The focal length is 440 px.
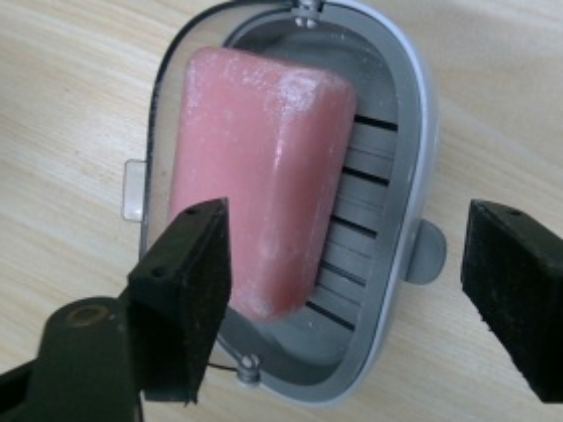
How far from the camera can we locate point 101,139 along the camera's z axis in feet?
0.668

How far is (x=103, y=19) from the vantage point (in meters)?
0.188

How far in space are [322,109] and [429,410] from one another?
0.548 feet

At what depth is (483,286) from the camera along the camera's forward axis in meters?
0.088

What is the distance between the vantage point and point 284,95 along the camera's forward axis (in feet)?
0.307

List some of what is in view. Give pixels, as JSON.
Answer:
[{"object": "smooth grey plastic soap dish", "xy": [409, 123]}]

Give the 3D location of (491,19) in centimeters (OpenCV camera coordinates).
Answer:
(7.6, -7.0, 15.2)

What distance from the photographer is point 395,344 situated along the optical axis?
19.4cm

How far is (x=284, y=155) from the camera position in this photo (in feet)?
0.317

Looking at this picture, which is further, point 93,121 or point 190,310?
point 93,121

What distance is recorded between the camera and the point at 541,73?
0.499 feet

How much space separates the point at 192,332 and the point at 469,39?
5.66 inches

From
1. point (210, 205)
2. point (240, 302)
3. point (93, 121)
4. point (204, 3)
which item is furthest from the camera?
point (93, 121)

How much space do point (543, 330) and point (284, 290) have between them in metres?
0.063

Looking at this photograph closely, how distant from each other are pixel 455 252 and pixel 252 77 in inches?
4.78

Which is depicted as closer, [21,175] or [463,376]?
[463,376]

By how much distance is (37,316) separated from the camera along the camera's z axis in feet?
0.788

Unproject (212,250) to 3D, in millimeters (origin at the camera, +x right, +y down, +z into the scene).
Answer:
(-13, 7, 85)
